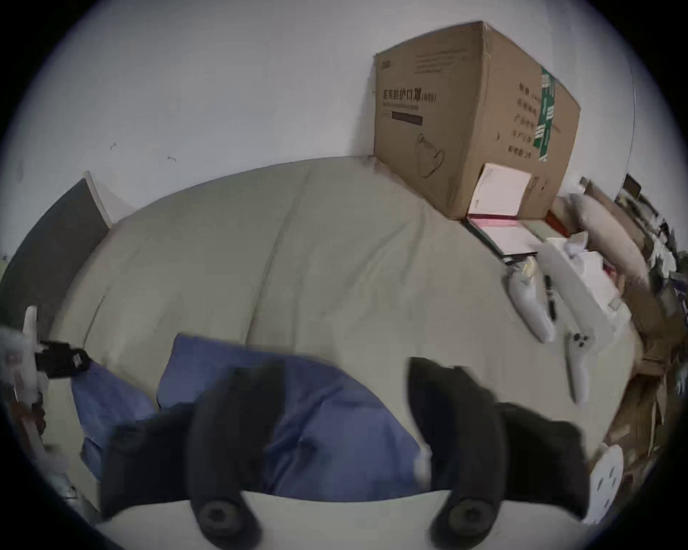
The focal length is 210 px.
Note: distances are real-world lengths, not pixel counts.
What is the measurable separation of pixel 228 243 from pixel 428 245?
396 millimetres

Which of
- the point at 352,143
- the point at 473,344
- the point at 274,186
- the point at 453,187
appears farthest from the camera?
the point at 352,143

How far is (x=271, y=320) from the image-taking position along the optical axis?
0.840 ft

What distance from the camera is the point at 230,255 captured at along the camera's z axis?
13.73 inches

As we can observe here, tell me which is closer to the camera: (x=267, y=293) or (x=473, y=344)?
(x=473, y=344)

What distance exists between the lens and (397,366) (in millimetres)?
214

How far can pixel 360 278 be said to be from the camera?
30.7 cm

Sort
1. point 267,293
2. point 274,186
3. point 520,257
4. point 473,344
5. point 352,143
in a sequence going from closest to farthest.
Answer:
point 473,344, point 267,293, point 520,257, point 274,186, point 352,143

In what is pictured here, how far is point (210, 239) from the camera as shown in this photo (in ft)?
1.28

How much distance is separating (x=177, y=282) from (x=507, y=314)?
1.879 feet

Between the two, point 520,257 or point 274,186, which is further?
point 274,186

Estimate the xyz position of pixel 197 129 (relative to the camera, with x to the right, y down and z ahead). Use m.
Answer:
(-0.607, -0.604, 0.561)

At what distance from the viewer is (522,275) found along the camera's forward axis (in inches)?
10.64

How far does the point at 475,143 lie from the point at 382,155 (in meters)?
0.49

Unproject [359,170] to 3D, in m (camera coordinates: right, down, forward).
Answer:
(0.054, -0.367, 0.663)

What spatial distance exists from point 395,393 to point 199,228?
1.784ft

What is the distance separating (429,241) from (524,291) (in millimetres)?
201

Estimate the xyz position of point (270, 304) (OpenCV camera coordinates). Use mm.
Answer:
(-103, 42, 273)

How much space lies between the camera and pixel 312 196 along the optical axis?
509mm

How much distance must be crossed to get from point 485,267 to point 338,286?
27.4 cm

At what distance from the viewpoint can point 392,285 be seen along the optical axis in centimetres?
29.7

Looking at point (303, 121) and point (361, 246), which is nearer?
point (361, 246)

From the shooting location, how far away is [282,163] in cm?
77.1
